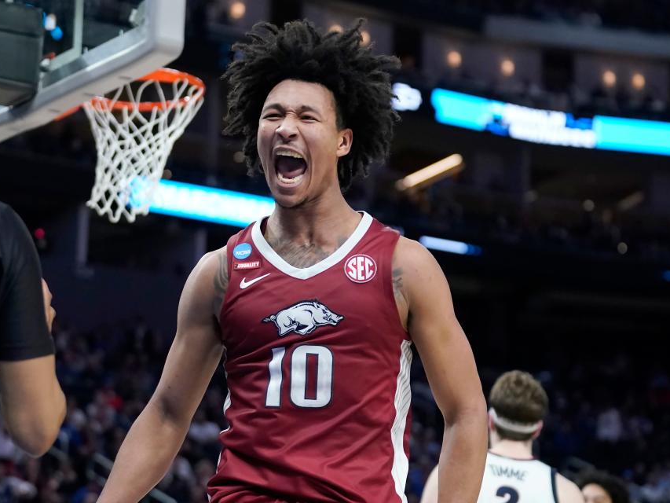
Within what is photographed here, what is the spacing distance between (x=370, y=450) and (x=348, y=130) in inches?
48.1

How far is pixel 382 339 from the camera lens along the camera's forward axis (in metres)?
6.63

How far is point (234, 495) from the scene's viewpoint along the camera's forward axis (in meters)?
6.47

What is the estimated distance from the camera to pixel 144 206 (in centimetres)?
1606

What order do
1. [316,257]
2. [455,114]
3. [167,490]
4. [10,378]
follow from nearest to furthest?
1. [10,378]
2. [316,257]
3. [167,490]
4. [455,114]

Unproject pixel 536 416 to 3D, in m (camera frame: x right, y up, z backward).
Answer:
(0.90, -0.74, -10.08)

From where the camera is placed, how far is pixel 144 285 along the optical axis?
45.8 metres

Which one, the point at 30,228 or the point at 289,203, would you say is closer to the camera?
the point at 289,203

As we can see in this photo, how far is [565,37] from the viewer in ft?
199

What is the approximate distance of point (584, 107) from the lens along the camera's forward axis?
56.3 meters

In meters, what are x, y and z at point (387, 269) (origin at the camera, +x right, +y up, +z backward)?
(0.16, -0.05, -6.71)

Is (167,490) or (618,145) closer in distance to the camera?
(167,490)

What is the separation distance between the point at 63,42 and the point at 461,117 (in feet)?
145

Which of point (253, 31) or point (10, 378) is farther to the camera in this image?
point (253, 31)

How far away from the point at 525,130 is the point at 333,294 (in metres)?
49.1

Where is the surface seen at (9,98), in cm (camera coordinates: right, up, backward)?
(-131, 62, -907)

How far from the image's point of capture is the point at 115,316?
147 ft

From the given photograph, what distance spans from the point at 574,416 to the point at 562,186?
1887 cm

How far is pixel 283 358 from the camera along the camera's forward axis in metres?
6.58

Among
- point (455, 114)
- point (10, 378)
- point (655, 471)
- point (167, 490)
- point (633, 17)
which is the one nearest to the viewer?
point (10, 378)

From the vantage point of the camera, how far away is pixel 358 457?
6.46 m

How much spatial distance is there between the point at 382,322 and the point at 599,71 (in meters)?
56.2

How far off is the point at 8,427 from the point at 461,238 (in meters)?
46.5
